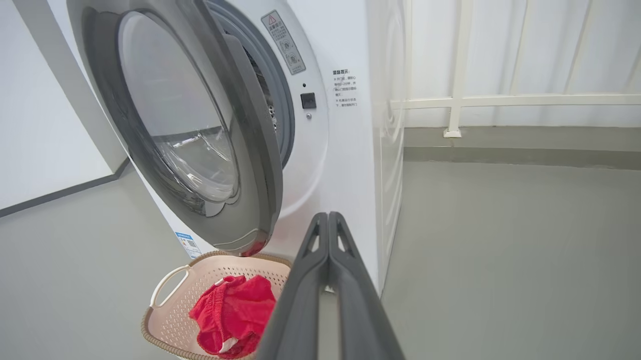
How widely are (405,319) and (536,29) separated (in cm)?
103.5

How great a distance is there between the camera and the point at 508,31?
2.743ft

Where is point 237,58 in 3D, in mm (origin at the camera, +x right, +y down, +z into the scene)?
(-72, -107, 215)

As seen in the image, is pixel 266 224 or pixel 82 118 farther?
pixel 82 118

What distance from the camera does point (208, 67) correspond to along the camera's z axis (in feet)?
0.691

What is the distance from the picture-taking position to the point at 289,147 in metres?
0.408

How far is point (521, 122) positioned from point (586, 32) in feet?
1.194

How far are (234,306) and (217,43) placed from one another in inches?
16.21

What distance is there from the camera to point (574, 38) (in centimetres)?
77.5

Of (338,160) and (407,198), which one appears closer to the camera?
(338,160)

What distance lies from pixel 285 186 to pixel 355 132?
182mm

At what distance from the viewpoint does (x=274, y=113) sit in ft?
1.252

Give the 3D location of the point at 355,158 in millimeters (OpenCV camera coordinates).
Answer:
(52, -31, 355)

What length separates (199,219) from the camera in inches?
18.49

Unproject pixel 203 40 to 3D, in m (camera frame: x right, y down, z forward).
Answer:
(-0.096, -0.116, 0.200)

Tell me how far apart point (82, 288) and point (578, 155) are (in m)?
1.697

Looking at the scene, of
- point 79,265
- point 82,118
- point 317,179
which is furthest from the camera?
point 82,118

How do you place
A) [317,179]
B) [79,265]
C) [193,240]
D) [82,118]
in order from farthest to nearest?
[82,118], [79,265], [193,240], [317,179]

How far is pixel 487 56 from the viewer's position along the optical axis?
0.900 metres

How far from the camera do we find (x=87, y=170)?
4.549 ft

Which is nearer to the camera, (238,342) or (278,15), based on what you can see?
(278,15)

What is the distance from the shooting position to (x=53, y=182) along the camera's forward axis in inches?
52.51

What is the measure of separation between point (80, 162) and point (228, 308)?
155.6 centimetres
